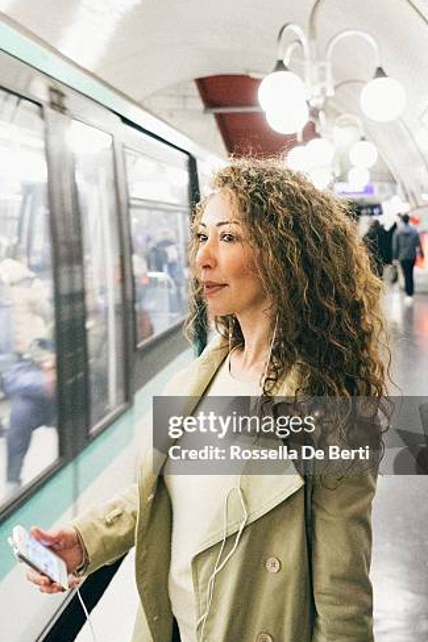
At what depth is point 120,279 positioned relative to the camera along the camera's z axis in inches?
166

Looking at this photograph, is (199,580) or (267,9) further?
(267,9)

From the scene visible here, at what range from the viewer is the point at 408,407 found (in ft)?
21.2

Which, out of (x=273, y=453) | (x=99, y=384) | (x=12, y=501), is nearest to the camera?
(x=273, y=453)

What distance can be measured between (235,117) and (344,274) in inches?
749

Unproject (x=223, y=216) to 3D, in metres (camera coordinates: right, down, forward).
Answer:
(0.02, -0.22, 1.55)

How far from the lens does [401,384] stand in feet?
24.6

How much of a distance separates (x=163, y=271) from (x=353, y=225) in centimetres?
440

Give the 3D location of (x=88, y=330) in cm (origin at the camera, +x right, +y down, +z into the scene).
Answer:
(-61, 5, 364)

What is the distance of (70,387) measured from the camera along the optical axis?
128 inches

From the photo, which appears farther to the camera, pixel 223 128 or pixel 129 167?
pixel 223 128

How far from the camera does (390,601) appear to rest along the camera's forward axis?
3.34 m

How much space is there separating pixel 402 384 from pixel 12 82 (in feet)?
18.5

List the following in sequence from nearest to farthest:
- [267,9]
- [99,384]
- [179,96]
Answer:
[99,384], [267,9], [179,96]

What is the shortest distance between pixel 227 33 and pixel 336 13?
2837 millimetres

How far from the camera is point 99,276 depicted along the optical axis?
12.6 ft

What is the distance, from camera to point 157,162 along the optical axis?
5.54 m

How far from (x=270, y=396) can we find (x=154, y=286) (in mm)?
4240

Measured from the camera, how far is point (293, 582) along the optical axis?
4.53 ft

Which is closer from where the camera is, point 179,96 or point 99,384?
point 99,384

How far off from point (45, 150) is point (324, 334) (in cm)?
199

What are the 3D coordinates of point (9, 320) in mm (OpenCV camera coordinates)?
(-730, -3, 2650)

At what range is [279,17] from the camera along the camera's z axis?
35.7 ft
